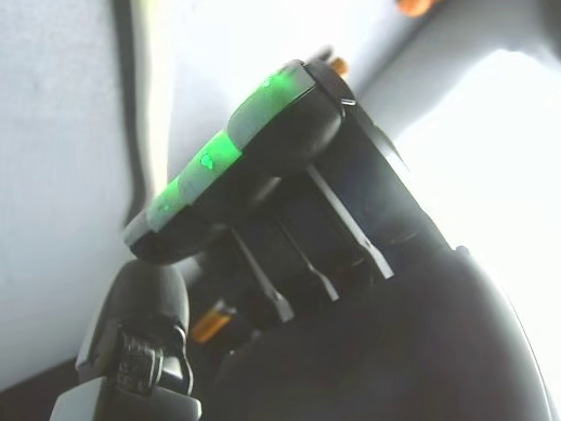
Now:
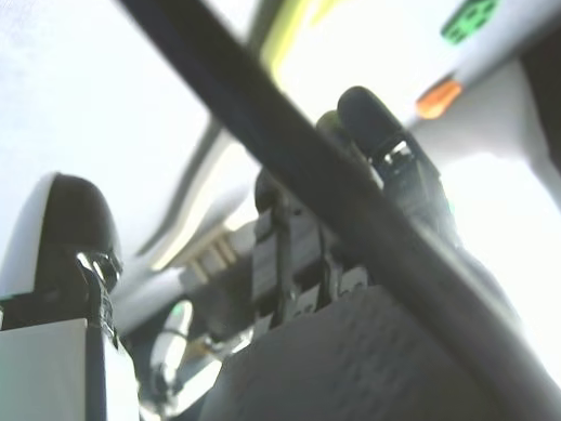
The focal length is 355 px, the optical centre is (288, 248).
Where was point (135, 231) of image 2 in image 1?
[104, 198]
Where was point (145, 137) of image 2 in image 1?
[46, 83]
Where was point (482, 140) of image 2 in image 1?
[493, 33]
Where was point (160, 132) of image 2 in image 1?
[61, 74]
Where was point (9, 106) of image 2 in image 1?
out of view
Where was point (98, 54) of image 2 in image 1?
out of view
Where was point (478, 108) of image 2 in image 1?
out of view
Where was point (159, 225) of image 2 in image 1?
[130, 189]
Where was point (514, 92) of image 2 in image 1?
out of view
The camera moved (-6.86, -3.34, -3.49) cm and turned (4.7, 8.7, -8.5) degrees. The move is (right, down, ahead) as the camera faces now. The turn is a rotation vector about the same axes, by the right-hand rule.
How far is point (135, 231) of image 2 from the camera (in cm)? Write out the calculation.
Same point in image 1: (104, 198)
Lens distortion: small
With the camera's turn undone = (104, 198) rotated by (-4.7, -8.7, 8.5) degrees = (41, 191)
Shift in x = 41 - 135 = -94 px
Pixels from centre = 41 - 288 = -247 px
Depth = (focal length · move right - pixels from centre · move ahead) / shift = (355 · (-6.86) - (-247) · (-3.49)) / (-94) = (-2435.3 - 862.03) / (-94) = -3297.33 / (-94) = 35.1 cm
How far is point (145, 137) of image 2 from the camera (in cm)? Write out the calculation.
Same point in image 1: (46, 83)
Lens distortion: small
With the camera's turn undone = (46, 83) rotated by (-4.7, -8.7, 8.5) degrees = (-1, 60)
Shift in x = -1 - 145 = -146 px
Pixels from centre = -1 - 288 = -289 px
Depth = (focal length · move right - pixels from centre · move ahead) / shift = (355 · (-6.86) - (-289) · (-3.49)) / (-146) = (-2435.3 - 1008.61) / (-146) = -3443.91 / (-146) = 23.6 cm
